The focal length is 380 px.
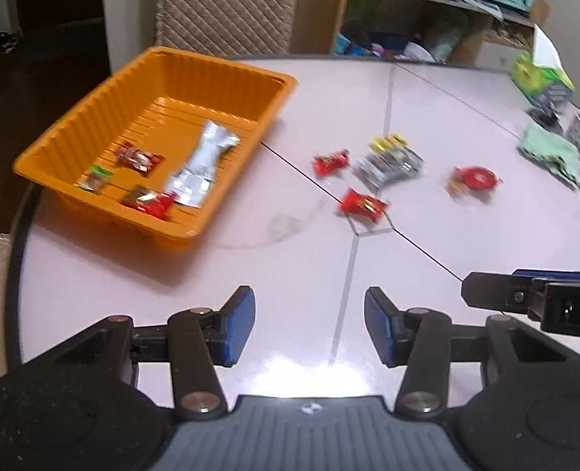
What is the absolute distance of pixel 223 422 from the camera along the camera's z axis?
5.9cm

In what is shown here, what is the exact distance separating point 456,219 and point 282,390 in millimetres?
280

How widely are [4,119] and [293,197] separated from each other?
6.480 feet

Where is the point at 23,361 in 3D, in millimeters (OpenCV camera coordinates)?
(-228, 113, 250)

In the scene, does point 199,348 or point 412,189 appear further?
point 412,189

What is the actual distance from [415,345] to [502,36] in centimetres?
151.9

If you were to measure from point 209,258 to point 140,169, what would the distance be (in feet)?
0.439

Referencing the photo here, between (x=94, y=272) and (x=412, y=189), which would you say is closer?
(x=94, y=272)

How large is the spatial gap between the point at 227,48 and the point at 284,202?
3.048 ft

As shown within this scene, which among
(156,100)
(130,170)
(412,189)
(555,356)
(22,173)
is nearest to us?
(555,356)

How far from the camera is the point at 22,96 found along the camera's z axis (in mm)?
1642

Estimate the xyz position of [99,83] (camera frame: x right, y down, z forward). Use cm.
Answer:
(-106.3, -80.5, 174.9)

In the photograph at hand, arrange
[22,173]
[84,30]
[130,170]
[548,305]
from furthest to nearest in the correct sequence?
1. [84,30]
2. [130,170]
3. [22,173]
4. [548,305]

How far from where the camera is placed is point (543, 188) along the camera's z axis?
1.562ft

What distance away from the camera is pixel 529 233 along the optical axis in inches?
16.33

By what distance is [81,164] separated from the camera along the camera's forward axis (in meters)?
0.372

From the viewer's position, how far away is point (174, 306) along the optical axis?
309 mm

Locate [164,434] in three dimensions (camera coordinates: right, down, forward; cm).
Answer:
(-2.1, 3.4, 5.4)

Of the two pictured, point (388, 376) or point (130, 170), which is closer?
point (388, 376)

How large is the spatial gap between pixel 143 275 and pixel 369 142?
32.9cm

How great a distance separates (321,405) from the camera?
0.063 metres

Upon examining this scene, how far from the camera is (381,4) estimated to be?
1.294m

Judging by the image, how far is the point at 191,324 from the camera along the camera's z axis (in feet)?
0.316
